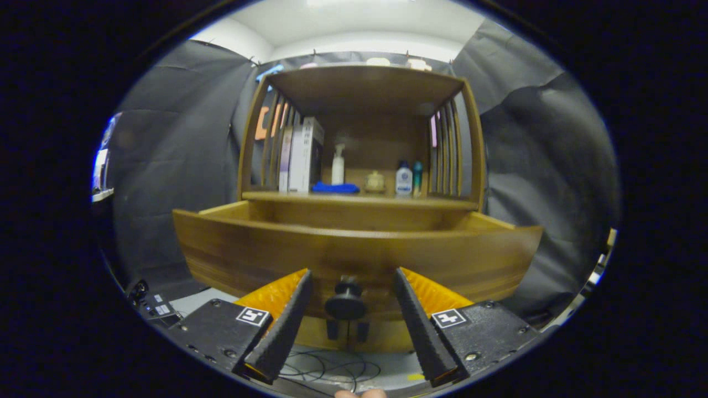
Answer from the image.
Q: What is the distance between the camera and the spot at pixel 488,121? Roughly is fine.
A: Roughly 30 in.
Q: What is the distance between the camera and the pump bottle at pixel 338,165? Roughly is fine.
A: Roughly 25 in.
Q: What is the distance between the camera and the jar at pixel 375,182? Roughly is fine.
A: Roughly 24 in.
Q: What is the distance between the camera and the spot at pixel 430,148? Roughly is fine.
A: Roughly 25 in.
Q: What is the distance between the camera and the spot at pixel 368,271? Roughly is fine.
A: Roughly 6 in.
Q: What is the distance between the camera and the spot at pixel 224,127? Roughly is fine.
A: Roughly 36 in.
